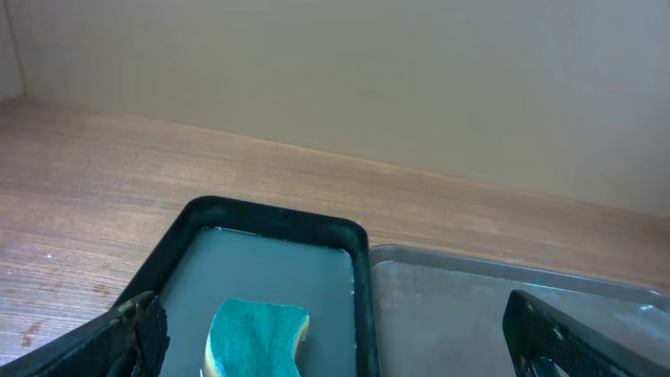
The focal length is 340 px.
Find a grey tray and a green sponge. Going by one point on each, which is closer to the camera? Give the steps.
Grey tray: pixel (441, 291), depth ≈ 35.8 cm
Green sponge: pixel (259, 329), depth ≈ 24.3 cm
Comparison: 24.3 < 35.8
Closer: green sponge
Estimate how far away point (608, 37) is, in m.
0.508
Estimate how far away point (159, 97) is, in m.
0.585
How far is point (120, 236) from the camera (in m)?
0.339
